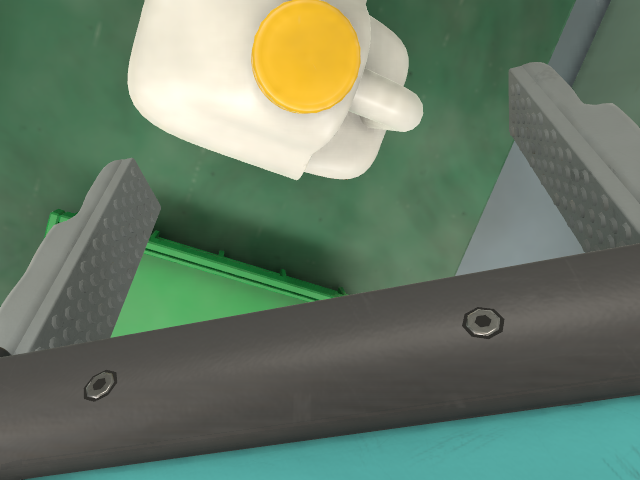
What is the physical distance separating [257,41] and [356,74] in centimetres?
4.4

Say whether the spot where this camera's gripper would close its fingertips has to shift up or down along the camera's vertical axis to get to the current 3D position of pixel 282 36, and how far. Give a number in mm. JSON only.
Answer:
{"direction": "up", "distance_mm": 56}

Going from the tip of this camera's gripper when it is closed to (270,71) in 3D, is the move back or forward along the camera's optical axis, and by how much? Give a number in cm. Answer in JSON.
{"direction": "forward", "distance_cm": 6.1}

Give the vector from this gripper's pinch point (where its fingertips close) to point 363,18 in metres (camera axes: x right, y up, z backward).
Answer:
(0.022, 0.081, -0.097)

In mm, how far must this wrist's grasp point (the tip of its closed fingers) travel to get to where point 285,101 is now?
73

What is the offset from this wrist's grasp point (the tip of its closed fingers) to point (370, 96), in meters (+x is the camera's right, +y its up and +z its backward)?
(0.027, 0.046, -0.109)

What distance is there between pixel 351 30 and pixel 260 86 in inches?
1.81

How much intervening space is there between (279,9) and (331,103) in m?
0.043

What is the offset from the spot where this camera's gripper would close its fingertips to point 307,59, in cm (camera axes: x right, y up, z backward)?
(-0.5, 4.8, -6.1)

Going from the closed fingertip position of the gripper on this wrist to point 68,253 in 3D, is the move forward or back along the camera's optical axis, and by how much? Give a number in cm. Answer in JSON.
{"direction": "back", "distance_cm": 3.2}

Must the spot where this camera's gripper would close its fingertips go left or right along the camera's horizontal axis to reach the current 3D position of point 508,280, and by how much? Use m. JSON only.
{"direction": "right", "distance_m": 0.024}

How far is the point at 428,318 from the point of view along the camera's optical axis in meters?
0.062

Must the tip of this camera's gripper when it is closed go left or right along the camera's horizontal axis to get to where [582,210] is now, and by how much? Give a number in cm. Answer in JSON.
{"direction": "right", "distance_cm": 5.4}

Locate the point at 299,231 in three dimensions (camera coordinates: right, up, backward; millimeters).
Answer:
(-21, 9, -511)

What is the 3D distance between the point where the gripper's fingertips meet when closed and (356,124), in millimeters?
218

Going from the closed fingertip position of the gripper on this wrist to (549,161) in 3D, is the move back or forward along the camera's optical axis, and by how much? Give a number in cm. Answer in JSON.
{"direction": "back", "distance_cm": 3.3}

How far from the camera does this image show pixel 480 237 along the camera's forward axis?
55.56 inches

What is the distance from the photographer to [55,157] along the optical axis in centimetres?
46.2

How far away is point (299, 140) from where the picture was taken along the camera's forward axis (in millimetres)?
260

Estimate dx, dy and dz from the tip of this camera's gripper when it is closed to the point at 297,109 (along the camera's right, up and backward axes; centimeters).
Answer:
(-0.9, 2.8, -6.6)
